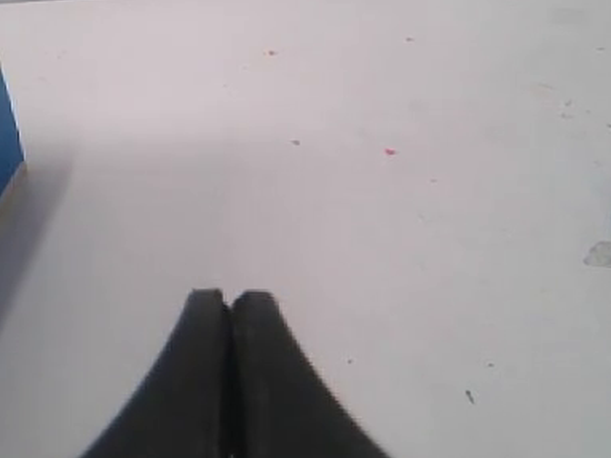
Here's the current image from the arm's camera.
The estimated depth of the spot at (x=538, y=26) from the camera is 25 inches.
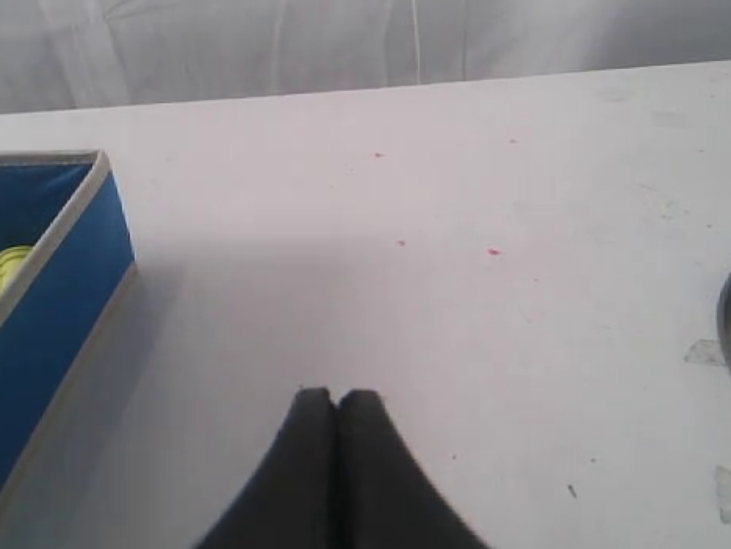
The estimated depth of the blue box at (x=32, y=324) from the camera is 15 inches.
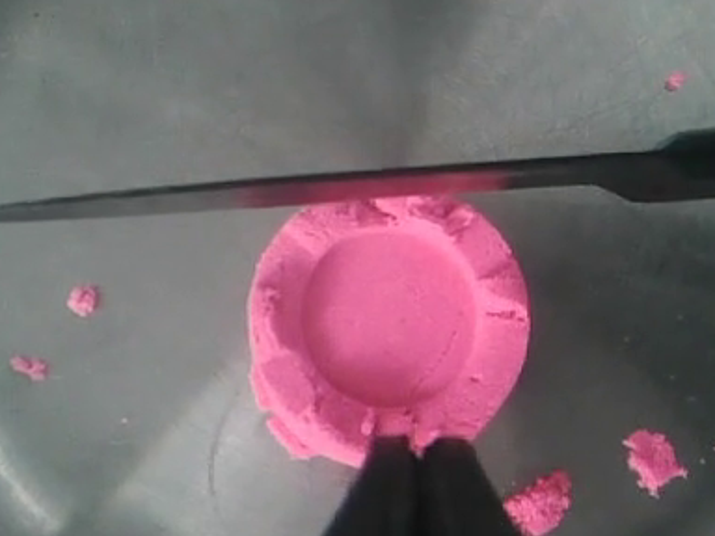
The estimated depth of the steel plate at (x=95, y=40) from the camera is 10 inches.
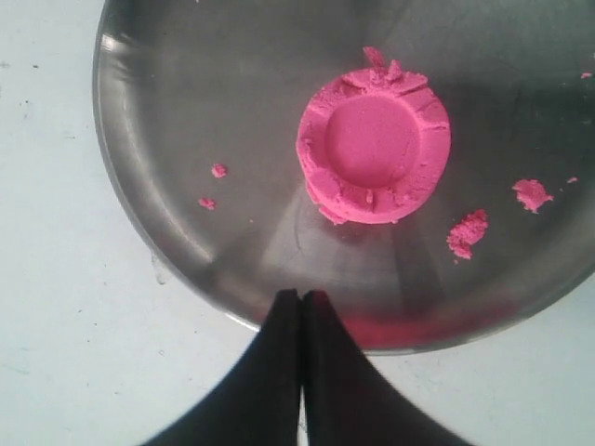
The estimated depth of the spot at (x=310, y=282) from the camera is 8 inches.
